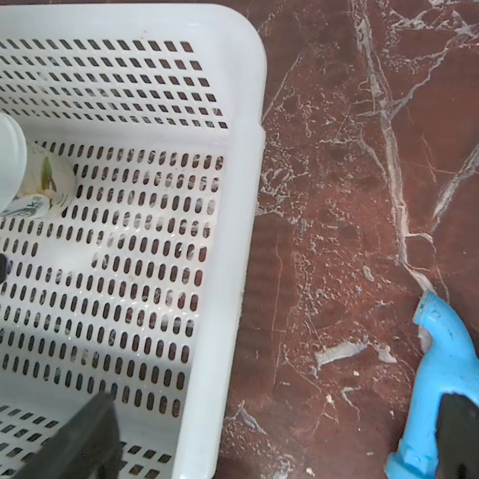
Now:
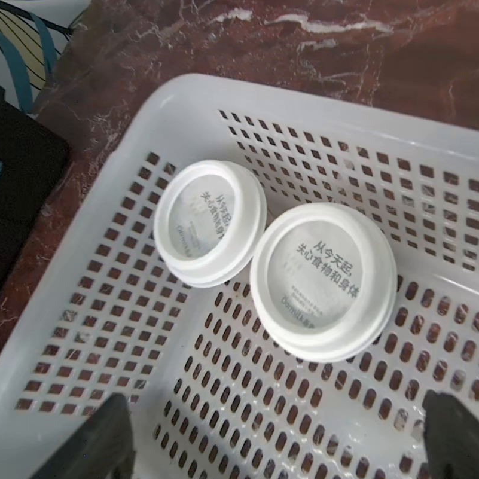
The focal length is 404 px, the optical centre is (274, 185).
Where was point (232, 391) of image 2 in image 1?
out of view
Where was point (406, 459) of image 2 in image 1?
[95, 258]
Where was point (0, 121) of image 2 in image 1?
out of view
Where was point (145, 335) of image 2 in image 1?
out of view
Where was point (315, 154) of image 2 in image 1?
out of view
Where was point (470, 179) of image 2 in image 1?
[47, 40]
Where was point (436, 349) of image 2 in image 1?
[108, 182]
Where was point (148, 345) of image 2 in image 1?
out of view
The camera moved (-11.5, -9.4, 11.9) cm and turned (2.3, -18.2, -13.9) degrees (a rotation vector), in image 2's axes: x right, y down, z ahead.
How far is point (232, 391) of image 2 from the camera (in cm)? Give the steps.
Match in image 1: out of view, so can't triangulate
Depth: about 27.1 cm
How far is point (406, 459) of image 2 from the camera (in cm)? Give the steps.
Match in image 1: (95, 258)
Lens distortion: small, but non-square pixels can throw off triangulation
Depth: about 21.7 cm
